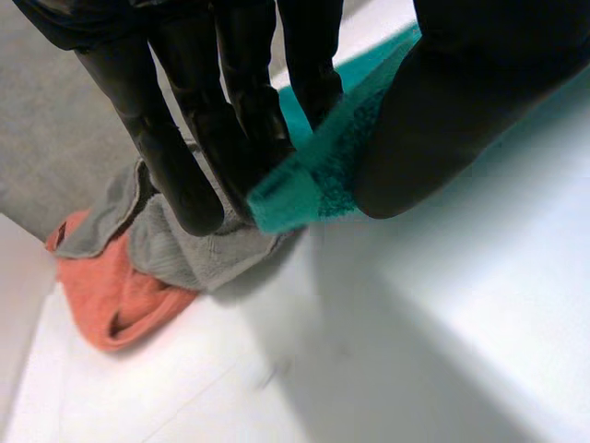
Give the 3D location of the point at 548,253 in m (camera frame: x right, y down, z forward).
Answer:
(0.132, 0.015, 0.187)

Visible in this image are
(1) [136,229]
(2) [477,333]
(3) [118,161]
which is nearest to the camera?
(2) [477,333]

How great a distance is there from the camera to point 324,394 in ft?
0.65

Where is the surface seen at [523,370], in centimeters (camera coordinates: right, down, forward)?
(10.0, 6.4, 15.8)

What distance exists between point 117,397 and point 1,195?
0.52 metres

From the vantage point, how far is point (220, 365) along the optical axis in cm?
25.5

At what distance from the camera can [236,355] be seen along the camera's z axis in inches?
9.98

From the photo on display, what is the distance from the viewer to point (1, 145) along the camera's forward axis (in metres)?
0.59

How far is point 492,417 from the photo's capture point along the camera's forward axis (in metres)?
0.15

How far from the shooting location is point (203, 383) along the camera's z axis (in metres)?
0.25

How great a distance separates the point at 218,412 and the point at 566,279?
0.21 meters

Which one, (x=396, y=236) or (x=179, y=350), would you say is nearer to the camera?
(x=396, y=236)

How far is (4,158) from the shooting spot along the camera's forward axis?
0.60 m

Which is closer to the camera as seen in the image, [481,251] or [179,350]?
[481,251]

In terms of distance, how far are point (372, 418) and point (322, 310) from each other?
0.08 m

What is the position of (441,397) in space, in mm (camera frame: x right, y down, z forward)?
(67, 80, 167)

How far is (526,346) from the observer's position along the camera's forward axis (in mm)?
163

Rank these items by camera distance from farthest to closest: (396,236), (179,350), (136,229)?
(136,229) → (179,350) → (396,236)

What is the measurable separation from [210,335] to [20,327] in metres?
0.35

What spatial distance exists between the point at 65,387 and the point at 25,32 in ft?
1.74

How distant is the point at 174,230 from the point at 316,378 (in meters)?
0.17

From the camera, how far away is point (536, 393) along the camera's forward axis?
15.0 cm
